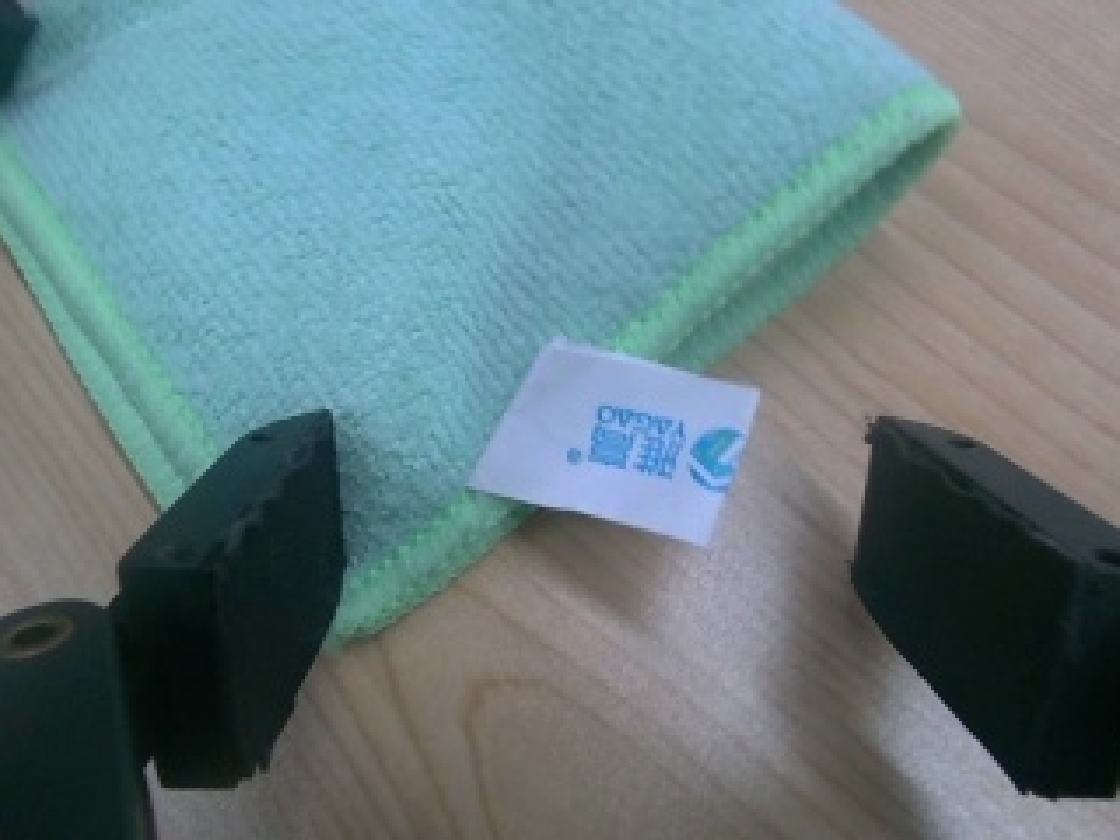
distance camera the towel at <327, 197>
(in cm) 12.4 cm
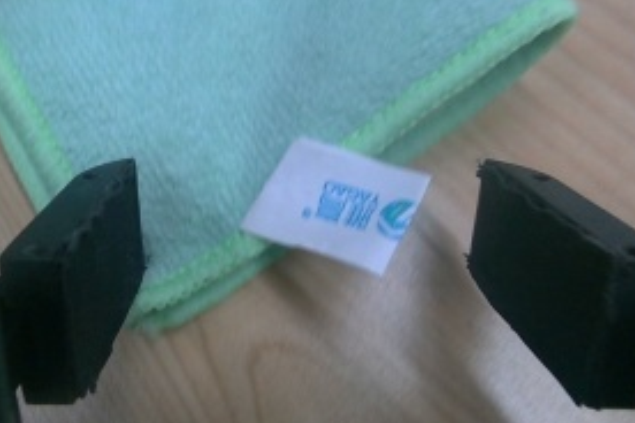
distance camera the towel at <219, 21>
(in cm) 13.8 cm
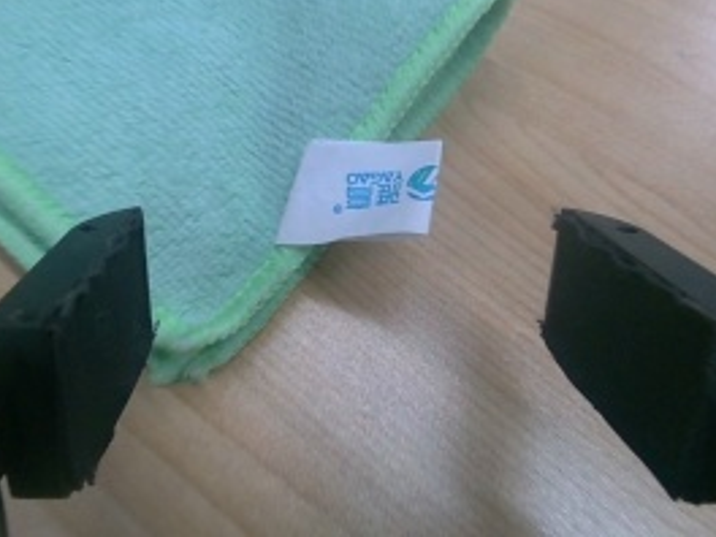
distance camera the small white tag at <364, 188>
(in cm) 10.2 cm
